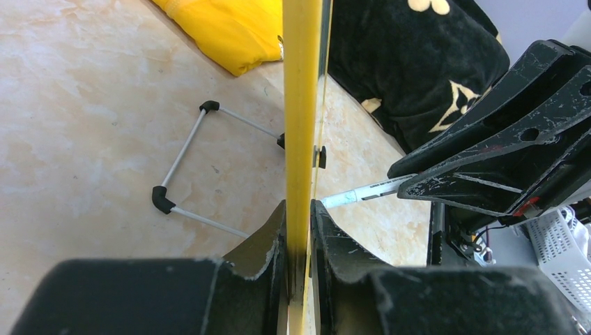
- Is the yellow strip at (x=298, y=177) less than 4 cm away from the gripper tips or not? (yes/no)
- no
